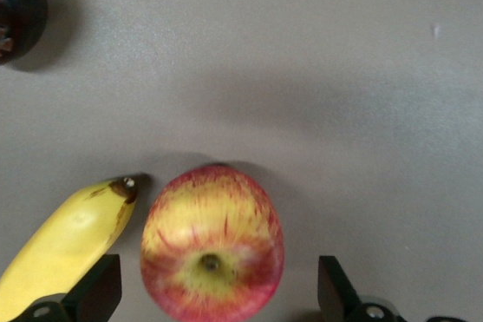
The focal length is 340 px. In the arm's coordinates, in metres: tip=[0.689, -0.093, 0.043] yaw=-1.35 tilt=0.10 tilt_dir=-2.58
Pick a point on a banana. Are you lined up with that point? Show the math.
Banana: pixel (60, 251)
Spot straight below the gripper: (219, 274)
Offset right in the image ≈ -0.083 m
Offset up in the image ≈ 0.007 m
Image right, in the arm's axes = (cos(yaw), sin(yaw)) = (cos(-1.35), sin(-1.35)) = (0.219, -0.976)
Image up, in the arm's axes = (-sin(yaw), cos(yaw)) = (0.976, 0.219)
Move = offset right × image right + offset up × image up = -0.083 × (0.219, -0.976) + 0.007 × (0.976, 0.219) = (-0.011, 0.083) m
Target = tip + move = (0.689, -0.093) + (-0.011, 0.083) = (0.678, -0.010) m
Length of the move = √((-0.011)² + 0.083²) = 0.084 m
Lined up (within 0.02 m)? 0.084 ≥ 0.02, so no
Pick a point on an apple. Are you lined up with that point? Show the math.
Apple: pixel (212, 243)
Spot straight below the gripper: (219, 274)
Offset right in the image ≈ -0.003 m
Offset up in the image ≈ 0.025 m
Image right, in the arm's axes = (cos(yaw), sin(yaw)) = (cos(-1.35), sin(-1.35)) = (0.219, -0.976)
Image up, in the arm's axes = (-sin(yaw), cos(yaw)) = (0.976, 0.219)
Move = offset right × image right + offset up × image up = -0.003 × (0.219, -0.976) + 0.025 × (0.976, 0.219) = (0.024, 0.008) m
Target = tip + move = (0.689, -0.093) + (0.024, 0.008) = (0.713, -0.085) m
Length of the move = √(0.024² + 0.008²) = 0.025 m
Lined up (within 0.02 m)? 0.025 ≥ 0.02, so no
